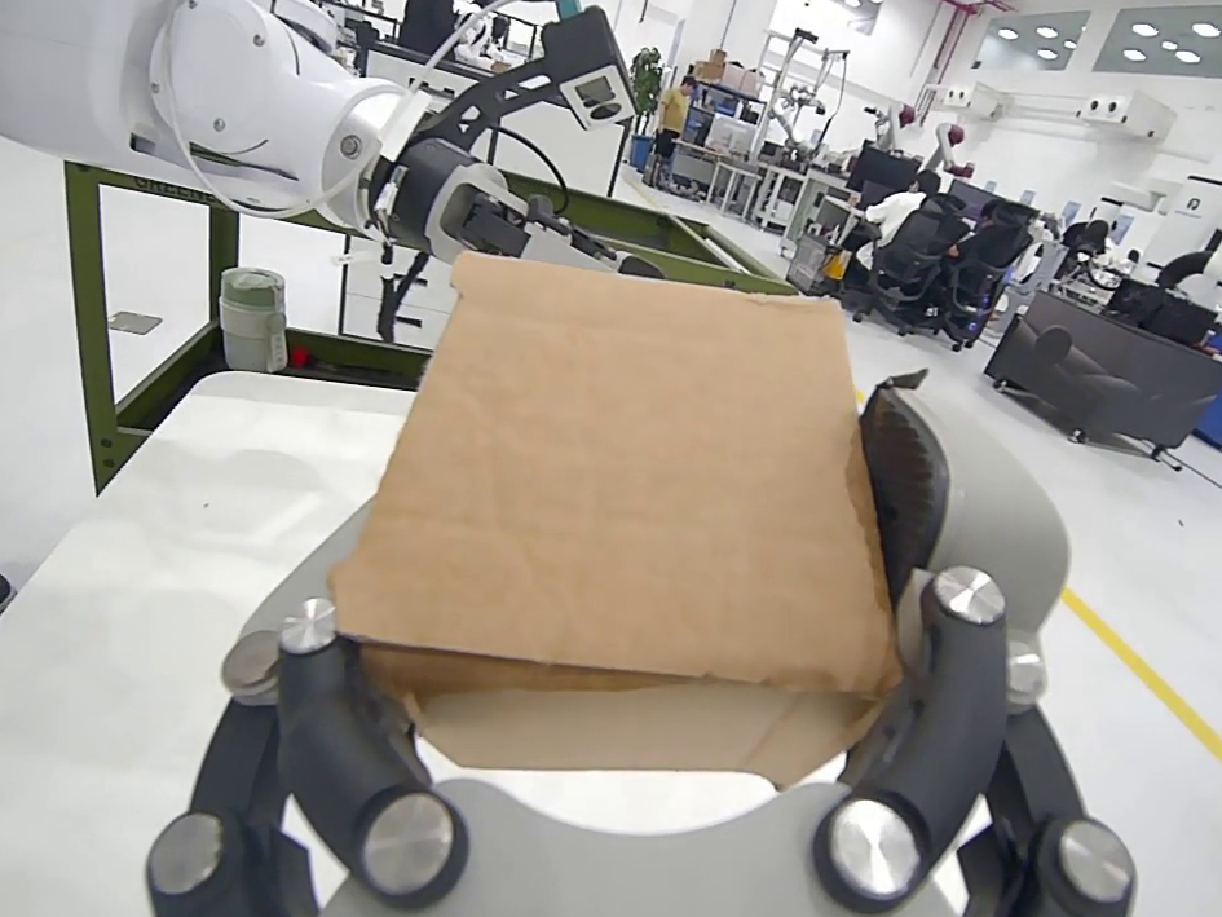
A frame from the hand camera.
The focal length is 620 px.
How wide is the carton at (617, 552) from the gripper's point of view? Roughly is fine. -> 8 cm
